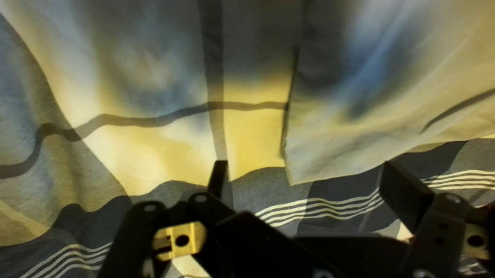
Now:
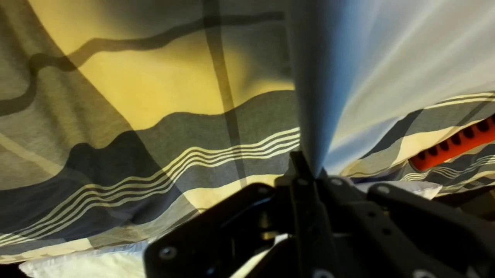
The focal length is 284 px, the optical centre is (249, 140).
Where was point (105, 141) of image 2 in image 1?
[97, 205]
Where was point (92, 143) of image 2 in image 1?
[84, 206]
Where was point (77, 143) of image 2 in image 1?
[68, 203]
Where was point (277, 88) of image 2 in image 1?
[275, 165]
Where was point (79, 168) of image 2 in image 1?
[66, 228]
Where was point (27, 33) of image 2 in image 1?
[40, 107]
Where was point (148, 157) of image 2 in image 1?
hidden
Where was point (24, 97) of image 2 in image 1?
[25, 163]
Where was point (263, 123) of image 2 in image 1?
[259, 195]
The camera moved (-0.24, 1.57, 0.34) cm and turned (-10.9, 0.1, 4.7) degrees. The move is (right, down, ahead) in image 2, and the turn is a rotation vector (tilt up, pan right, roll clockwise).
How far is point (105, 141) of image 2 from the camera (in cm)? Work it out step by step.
Match in image 1: (97, 205)
Lens distortion: small
Without the rotation = (97, 205) rotated by (10.9, -0.1, -4.7) degrees = (104, 162)
Disparity in y = 162 - 141 = 21 px
Pixels from centre = 162 - 140 = 22 px
Depth = (focal length * move down - pixels from centre * move ahead) / disparity = (284 * 1.57 - 22 * 0.34) / 21 = (445.88 - 7.48) / 21 = 438.4 / 21 = 20.9 cm
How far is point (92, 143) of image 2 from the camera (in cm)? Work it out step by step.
Match in image 1: (84, 206)
Lens distortion: small
Without the rotation = (84, 206) rotated by (10.9, -0.1, -4.7) degrees = (92, 164)
Disparity in y = 164 - 143 = 21 px
Pixels from centre = 164 - 140 = 24 px
Depth = (focal length * move down - pixels from centre * move ahead) / disparity = (284 * 1.57 - 24 * 0.34) / 21 = (445.88 - 8.16) / 21 = 437.72 / 21 = 20.8 cm
